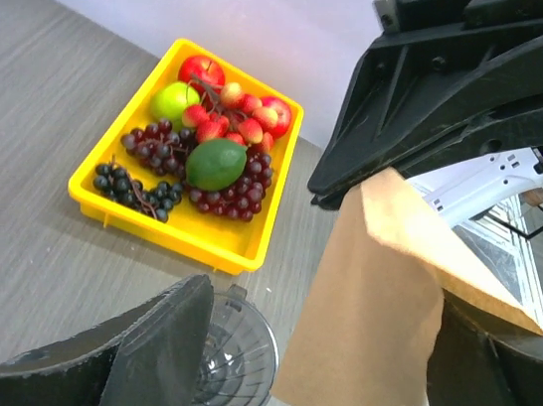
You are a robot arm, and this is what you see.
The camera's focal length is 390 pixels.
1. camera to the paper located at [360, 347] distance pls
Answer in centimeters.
13.6 cm
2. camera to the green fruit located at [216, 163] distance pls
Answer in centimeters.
51.5 cm
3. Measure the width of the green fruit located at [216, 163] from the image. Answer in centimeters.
7.7 cm
